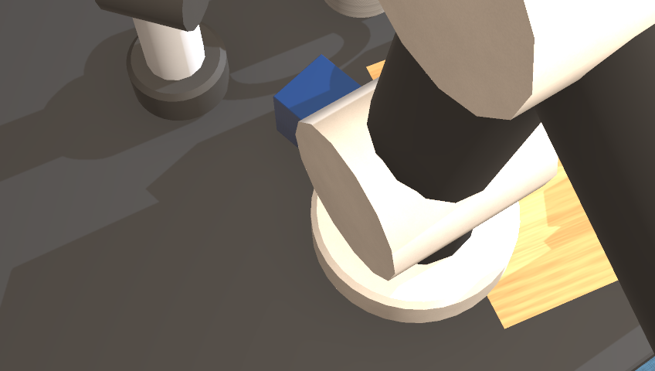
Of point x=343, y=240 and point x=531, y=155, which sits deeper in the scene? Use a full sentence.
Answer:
In this photo, of point x=343, y=240 and point x=531, y=155, the more distant one is point x=343, y=240.
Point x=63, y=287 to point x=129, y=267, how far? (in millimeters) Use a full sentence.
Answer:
The vector from point x=63, y=287 to point x=129, y=267 has a length of 46 millimeters.
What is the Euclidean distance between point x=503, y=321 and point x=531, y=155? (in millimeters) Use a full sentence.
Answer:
The vector from point x=503, y=321 to point x=531, y=155 has a length of 148 millimeters.
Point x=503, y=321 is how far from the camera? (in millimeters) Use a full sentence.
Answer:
From the lens, point x=503, y=321 is about 660 millimeters away.
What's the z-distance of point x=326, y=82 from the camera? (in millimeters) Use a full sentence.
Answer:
The distance between the lens and point x=326, y=82 is 687 millimeters.
